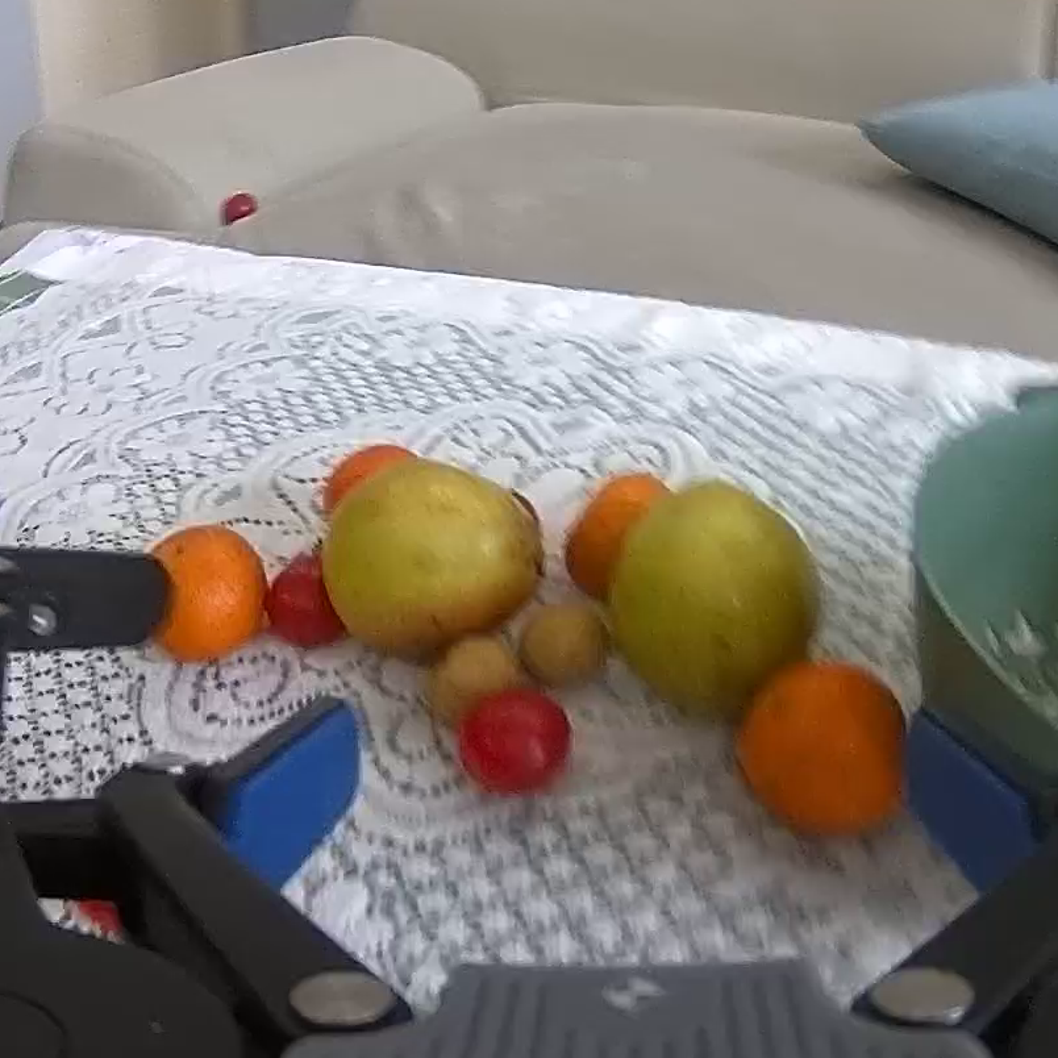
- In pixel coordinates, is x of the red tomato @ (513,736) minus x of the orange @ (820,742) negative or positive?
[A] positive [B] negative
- B
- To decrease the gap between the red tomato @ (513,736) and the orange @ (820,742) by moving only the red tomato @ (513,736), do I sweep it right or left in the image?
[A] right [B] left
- A
